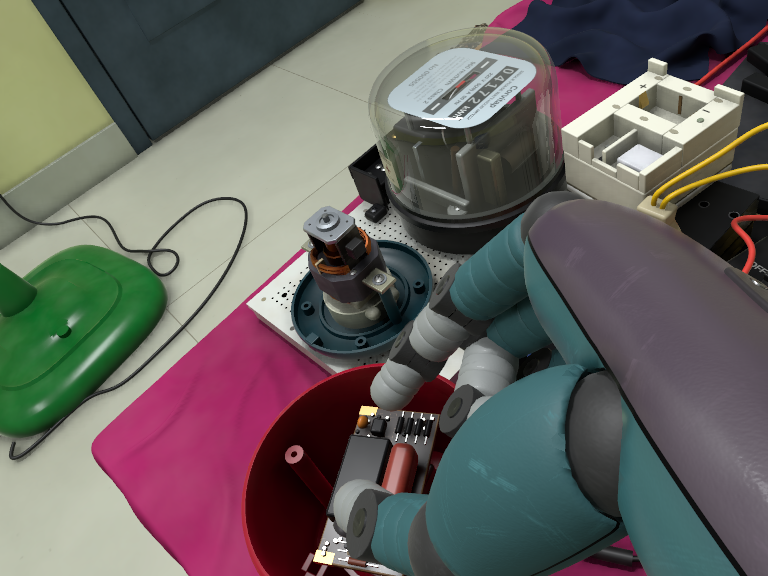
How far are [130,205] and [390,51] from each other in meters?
0.687

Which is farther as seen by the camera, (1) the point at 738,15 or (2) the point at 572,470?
(1) the point at 738,15

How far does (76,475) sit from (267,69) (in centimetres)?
108.2

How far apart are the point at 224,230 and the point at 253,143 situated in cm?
27.4

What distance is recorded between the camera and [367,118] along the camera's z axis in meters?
1.329

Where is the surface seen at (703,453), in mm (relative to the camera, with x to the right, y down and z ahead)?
(38, 20, 76)

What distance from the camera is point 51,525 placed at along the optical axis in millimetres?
871

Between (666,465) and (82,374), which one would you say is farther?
(82,374)

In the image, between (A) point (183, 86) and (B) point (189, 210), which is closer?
(B) point (189, 210)

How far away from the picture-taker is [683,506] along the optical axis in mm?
76

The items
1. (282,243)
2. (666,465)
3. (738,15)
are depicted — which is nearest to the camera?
(666,465)

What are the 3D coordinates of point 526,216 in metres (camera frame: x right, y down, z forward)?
(0.032, -0.016, 0.145)

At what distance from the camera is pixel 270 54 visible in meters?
1.602

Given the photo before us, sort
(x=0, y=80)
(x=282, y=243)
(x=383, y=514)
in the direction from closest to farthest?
(x=383, y=514) → (x=282, y=243) → (x=0, y=80)

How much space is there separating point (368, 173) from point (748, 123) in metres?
0.285

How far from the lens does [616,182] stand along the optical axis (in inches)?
15.26

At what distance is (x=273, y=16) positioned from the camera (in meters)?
1.563

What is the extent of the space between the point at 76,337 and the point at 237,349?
68.0cm

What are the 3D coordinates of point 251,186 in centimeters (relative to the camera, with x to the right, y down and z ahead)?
(-26.7, -20.4, 128.0)

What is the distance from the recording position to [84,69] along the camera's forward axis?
133.8 cm

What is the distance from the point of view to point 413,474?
214 mm

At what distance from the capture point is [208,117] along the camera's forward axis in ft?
4.993

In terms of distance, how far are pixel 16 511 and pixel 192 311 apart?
384 mm
